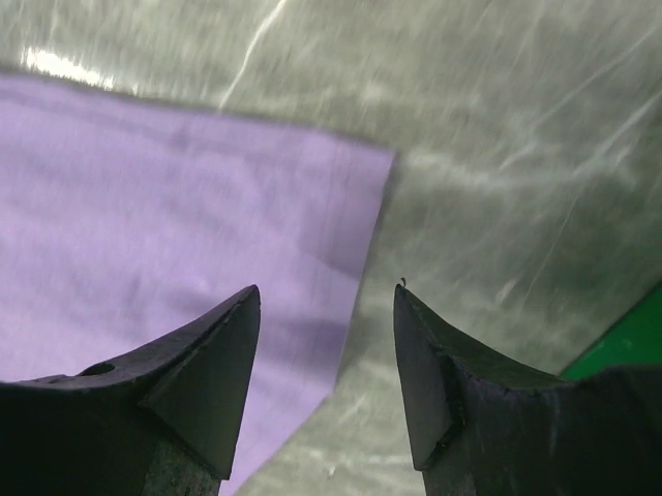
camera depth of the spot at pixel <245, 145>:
6 inches.
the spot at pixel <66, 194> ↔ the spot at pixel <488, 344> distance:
8 inches.
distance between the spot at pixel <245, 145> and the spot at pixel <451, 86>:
3 inches.
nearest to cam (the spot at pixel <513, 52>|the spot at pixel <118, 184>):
The spot at pixel <513, 52>.
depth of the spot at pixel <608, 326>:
7 inches.
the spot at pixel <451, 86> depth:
6 inches.
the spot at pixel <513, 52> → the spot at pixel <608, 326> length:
5 inches.
